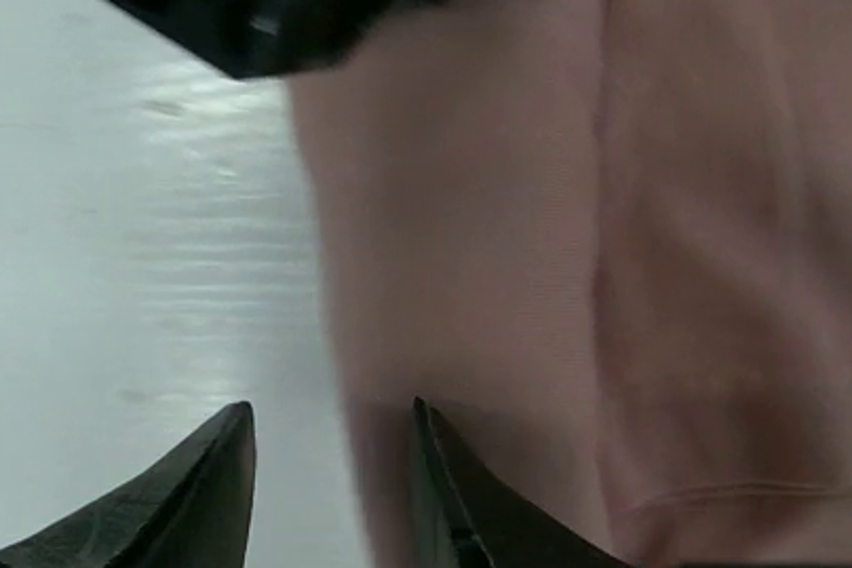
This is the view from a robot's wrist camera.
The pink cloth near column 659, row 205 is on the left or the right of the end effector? right
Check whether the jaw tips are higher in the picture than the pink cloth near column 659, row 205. no
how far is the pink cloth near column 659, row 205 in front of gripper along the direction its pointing about 51 millimetres
